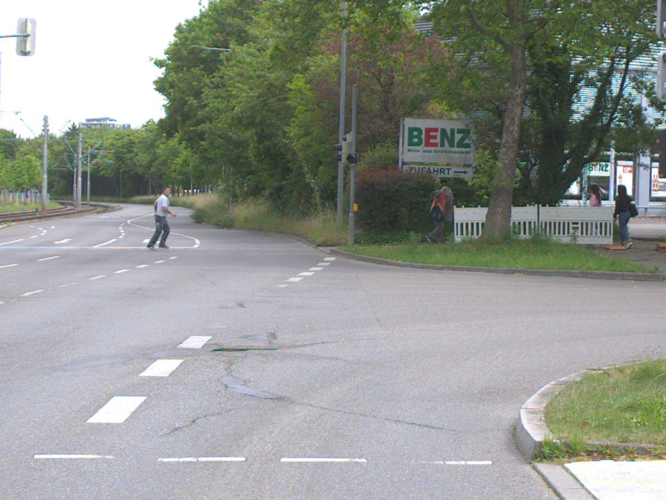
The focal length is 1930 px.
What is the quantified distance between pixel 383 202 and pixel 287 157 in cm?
2131

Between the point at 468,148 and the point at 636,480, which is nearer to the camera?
the point at 636,480

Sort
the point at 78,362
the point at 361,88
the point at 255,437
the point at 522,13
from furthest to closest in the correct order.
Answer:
the point at 361,88, the point at 522,13, the point at 78,362, the point at 255,437

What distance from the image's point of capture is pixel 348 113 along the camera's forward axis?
58751 mm

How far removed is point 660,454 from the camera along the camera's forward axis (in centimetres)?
1093

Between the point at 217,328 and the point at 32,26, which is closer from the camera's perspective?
the point at 217,328

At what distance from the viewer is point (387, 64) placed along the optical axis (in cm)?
5801

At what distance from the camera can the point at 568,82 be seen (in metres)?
54.1

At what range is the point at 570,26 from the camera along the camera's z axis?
50401mm

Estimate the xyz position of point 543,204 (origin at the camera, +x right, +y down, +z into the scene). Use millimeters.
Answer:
(5858, -1266, 53615)

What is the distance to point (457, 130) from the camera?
181ft

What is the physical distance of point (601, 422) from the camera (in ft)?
39.3

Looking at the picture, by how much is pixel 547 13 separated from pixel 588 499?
34.9 metres

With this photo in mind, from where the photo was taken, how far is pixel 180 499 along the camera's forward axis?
9.85m

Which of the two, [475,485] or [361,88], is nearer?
[475,485]

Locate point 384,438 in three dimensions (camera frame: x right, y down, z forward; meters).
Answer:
(0.33, 1.19, 12.32)

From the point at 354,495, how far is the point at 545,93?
43.5 metres

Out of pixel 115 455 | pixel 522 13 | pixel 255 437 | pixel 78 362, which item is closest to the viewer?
pixel 115 455

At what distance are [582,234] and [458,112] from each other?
1026cm

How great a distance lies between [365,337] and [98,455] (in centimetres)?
939

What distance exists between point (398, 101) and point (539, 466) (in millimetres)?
48720

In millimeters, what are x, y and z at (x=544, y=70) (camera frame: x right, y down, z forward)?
(5964, -5033, 54431)

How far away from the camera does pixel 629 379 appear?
48.9 feet
